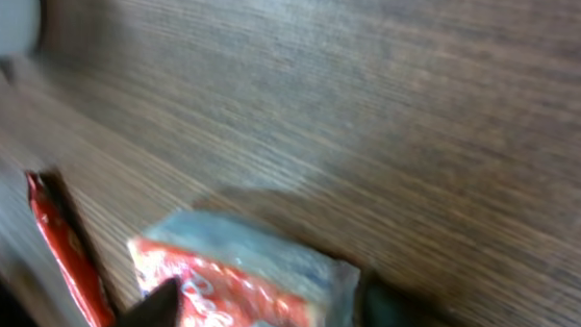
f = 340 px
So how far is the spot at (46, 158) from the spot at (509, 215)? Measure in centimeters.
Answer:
Roughly 22.5 cm.
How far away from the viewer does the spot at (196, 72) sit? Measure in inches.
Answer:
Roughly 4.2 in.
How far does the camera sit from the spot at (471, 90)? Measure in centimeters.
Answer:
Roughly 6.9 cm.
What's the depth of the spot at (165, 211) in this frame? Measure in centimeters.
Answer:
Roughly 13.9 cm.
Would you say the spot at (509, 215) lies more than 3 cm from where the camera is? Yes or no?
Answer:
Yes.
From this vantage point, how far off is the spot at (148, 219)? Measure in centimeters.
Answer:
Roughly 14.8 cm.
